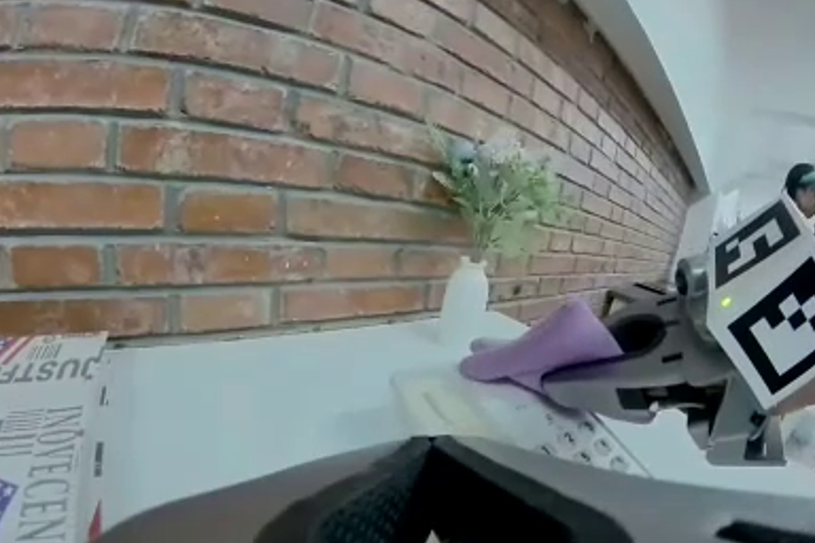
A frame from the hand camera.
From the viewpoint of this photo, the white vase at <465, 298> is 0.439 metres away.
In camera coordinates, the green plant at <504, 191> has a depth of 0.427 metres.
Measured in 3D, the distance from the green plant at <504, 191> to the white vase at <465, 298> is 0.157 metres.
